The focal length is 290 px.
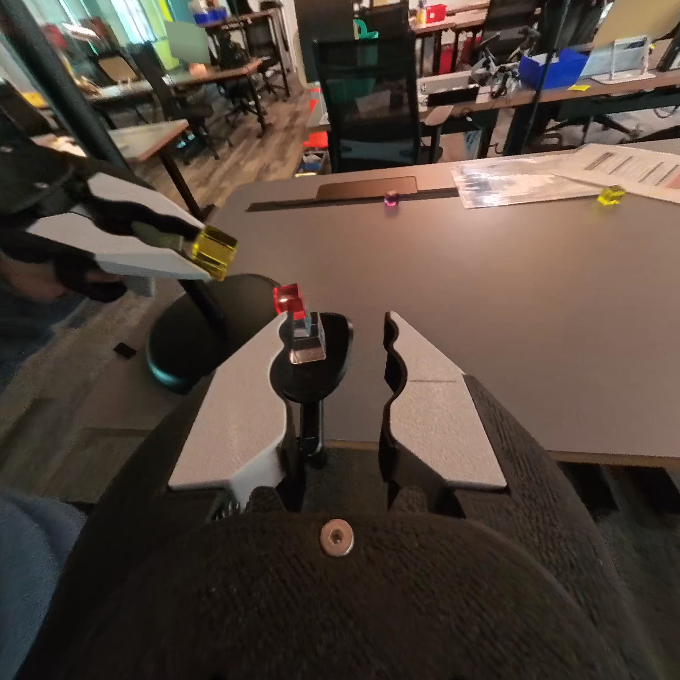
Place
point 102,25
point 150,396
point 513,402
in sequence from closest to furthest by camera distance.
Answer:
point 513,402 → point 150,396 → point 102,25

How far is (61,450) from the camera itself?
1.331 m

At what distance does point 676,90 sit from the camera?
4.742 feet

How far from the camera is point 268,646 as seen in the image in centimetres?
3.9

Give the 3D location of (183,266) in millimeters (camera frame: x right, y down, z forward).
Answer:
(-106, -50, 194)

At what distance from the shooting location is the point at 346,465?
111.1 centimetres

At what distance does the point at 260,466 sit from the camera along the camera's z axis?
67mm

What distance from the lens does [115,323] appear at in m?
1.853

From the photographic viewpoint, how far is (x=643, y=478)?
37.05 inches

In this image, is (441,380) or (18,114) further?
(18,114)

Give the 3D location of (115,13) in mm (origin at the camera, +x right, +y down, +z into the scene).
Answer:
(-3636, -5304, 4631)

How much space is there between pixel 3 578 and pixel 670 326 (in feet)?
2.299

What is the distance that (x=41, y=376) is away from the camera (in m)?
1.648

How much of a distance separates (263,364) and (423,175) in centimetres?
80.7

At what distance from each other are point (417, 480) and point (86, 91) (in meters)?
5.860

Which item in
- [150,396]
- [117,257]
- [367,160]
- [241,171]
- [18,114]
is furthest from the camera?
[18,114]

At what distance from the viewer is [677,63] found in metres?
1.382

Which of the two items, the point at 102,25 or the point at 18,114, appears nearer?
the point at 18,114

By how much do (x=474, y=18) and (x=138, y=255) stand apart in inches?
175.16

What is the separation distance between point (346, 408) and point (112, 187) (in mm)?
304

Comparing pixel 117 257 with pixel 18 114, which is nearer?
pixel 117 257

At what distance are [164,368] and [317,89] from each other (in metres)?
3.586

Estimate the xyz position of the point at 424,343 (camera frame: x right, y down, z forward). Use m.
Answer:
(0.032, 0.001, 0.109)

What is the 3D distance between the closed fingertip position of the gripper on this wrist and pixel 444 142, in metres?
3.567

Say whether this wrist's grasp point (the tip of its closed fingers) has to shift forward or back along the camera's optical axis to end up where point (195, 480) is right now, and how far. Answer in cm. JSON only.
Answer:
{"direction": "back", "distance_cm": 9.0}

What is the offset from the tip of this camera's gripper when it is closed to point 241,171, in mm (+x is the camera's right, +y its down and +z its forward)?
(-1108, -1882, 3065)

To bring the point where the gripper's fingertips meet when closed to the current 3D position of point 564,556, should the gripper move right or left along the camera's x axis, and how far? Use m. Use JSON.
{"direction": "right", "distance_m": 0.041}
